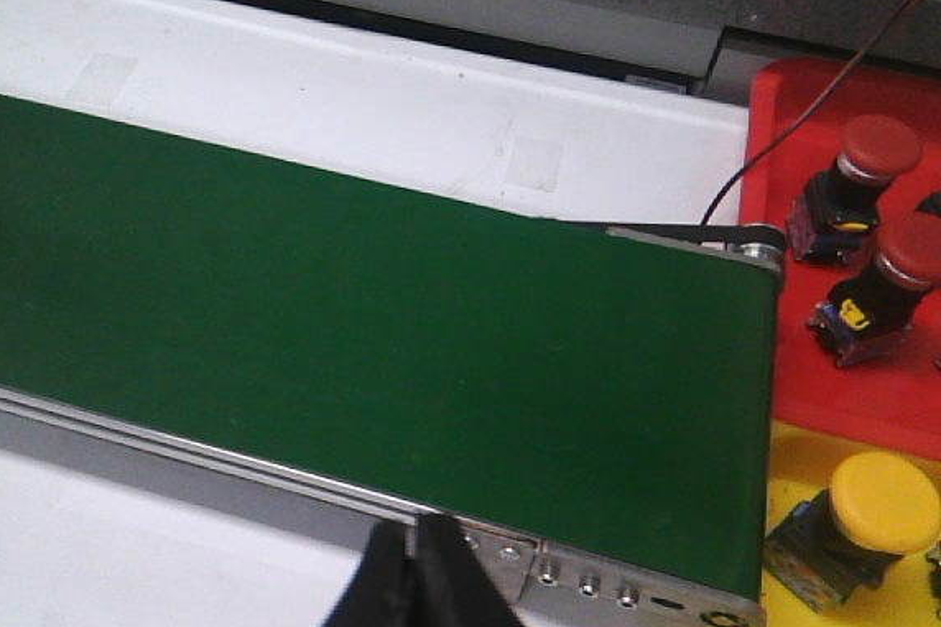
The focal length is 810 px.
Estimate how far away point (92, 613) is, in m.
0.34
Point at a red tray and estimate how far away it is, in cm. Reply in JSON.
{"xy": [884, 402], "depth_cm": 39.7}
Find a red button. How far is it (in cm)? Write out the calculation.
Location: (880, 147)
Edges: (843, 146), (922, 146)
Apparent span = 922 − 843 = 79 px
Real span ≈ 3.5 cm
Distance = focal length × real span ÷ apparent span = 810 × 3.5 ÷ 79 = 35.9 cm
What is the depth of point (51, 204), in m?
0.37
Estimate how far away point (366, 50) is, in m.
0.54
